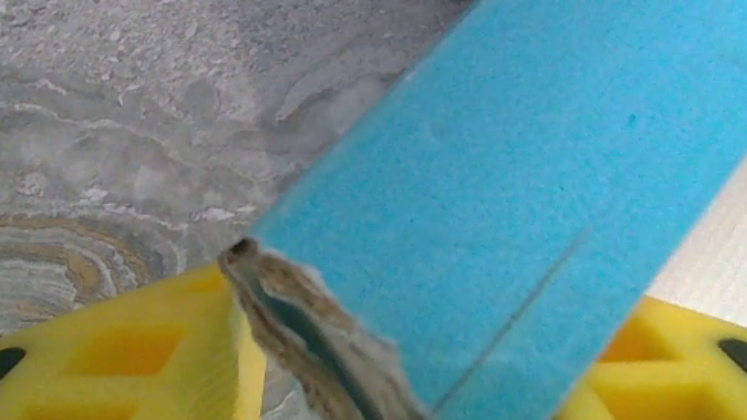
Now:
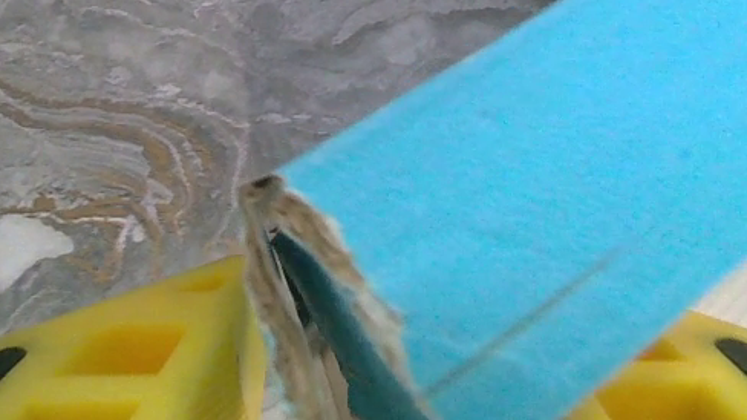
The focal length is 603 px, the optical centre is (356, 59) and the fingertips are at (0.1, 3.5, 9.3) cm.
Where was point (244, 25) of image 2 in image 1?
[176, 108]
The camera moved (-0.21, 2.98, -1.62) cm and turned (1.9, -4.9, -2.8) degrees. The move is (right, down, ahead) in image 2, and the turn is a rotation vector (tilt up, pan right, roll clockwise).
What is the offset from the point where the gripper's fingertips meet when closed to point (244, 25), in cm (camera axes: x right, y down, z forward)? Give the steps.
Match in image 1: (176, 108)
Lens distortion: small
With the camera's turn undone = (176, 108) rotated by (-1.9, 4.9, 2.8) degrees = (228, 119)
Shift in y = 119 - 25 = 94 px
Pixels from centre = 119 - 59 = 60 px
Depth = (focal length × move down - pixels from centre × move ahead) / shift = (603 × 2.98 - 60 × (-1.62)) / 94 = (1796.94 - (-97.2)) / 94 = 1894.14 / 94 = 20.2 cm
Right of the camera = (x - centre x) × depth / focal length = (244 - 356) × 20.2 / 603 = -3.8 cm
Down from the camera = (y - centre y) × depth / focal length = (25 - 59) × 20.2 / 603 = -1.1 cm
Offset = (right, down, depth) - fingertips = (-3.8, -1.1, 20.2) - (0.1, 3.5, 9.3) = (-3.9, -4.6, 10.9) cm
If I closed now, would that point be between the fingertips? no
